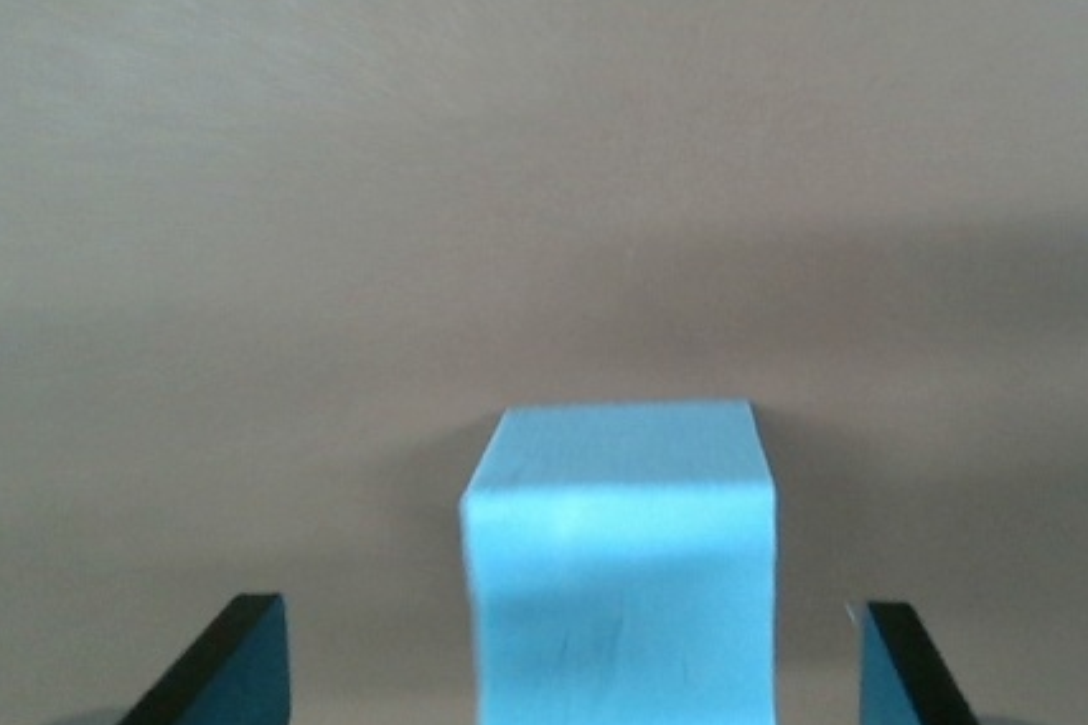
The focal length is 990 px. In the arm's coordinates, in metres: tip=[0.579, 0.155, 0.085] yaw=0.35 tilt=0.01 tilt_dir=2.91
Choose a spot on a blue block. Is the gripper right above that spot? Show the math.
Blue block: at (618, 522)
Going straight down, the gripper lands at: (585, 617)
Error right in the picture ≈ 0.006 m
Error up in the picture ≈ 0.016 m
Picture right, in the arm's axes = (cos(yaw), sin(yaw)) = (cos(0.35), sin(0.35)) = (0.939, 0.343)
Picture up, in the arm's axes = (-sin(yaw), cos(yaw)) = (-0.343, 0.939)
Move = error right · picture right + error up · picture up = 0.006 · (0.939, 0.343) + 0.016 · (-0.343, 0.939) = (0.000, 0.017) m
Target = tip + move = (0.579, 0.155) + (0.000, 0.017) = (0.579, 0.172) m
Distance to move = √(0.000² + 0.017²) = 0.017 m
Lined up (within 0.02 m)? 0.017 < 0.02, so yes
